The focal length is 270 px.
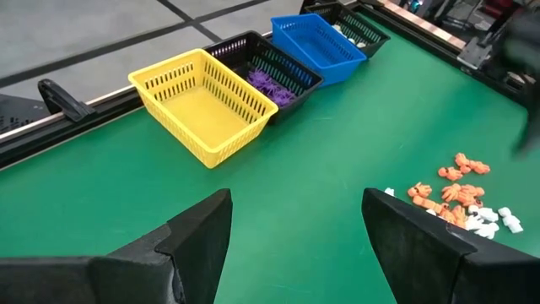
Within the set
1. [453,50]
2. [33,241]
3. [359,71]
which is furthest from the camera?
[453,50]

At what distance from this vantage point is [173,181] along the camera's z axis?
0.305 m

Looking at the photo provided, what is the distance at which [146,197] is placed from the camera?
288mm

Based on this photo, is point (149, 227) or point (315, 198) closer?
point (149, 227)

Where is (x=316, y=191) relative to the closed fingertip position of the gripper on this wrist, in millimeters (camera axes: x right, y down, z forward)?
(46, 27, 234)

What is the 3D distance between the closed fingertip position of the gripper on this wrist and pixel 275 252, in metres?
0.194

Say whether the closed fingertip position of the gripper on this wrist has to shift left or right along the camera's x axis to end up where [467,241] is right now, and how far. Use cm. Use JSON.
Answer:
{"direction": "right", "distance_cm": 3.5}

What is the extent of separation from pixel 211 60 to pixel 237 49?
8.1cm

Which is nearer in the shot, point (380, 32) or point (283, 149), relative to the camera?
point (283, 149)

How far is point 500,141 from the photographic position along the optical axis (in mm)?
506

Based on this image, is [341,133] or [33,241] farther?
[341,133]

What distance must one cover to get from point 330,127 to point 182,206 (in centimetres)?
24.7

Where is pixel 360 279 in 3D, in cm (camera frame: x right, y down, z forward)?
(9.4, 13.2, 28.8)

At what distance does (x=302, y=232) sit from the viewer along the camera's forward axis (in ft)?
1.001

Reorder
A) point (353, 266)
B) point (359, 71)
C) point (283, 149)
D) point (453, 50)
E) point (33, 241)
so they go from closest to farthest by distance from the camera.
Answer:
point (33, 241) → point (353, 266) → point (283, 149) → point (359, 71) → point (453, 50)

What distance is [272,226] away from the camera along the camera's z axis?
0.988 ft

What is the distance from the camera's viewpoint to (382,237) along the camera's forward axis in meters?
0.090

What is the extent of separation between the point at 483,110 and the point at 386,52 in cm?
23.4

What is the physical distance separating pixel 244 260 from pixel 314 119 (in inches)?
9.45

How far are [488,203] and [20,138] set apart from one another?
596mm

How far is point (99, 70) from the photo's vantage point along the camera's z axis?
143.8 centimetres

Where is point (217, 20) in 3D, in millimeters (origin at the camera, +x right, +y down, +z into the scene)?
(-399, -975, 1987)

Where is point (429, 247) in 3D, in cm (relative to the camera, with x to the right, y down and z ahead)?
(3.9, 2.3, 6.8)

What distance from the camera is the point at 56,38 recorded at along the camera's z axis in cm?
151.8

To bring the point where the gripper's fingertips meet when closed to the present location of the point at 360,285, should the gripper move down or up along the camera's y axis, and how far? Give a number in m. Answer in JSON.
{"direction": "down", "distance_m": 0.117}

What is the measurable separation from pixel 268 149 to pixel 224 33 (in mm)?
1779

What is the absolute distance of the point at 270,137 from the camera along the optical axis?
1.249 feet
